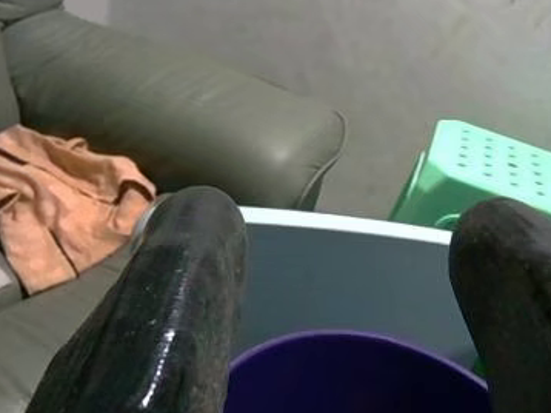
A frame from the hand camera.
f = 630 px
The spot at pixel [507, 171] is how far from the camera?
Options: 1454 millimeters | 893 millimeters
893 millimeters
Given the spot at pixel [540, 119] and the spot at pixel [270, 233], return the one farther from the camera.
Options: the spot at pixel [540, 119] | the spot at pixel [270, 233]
the spot at pixel [540, 119]
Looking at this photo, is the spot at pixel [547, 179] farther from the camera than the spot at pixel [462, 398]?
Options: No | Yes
Yes
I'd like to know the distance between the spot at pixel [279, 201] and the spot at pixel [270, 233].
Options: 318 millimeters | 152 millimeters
318 millimeters
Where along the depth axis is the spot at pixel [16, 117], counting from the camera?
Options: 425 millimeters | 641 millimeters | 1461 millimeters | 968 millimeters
968 millimeters
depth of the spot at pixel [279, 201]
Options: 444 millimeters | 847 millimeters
847 millimeters
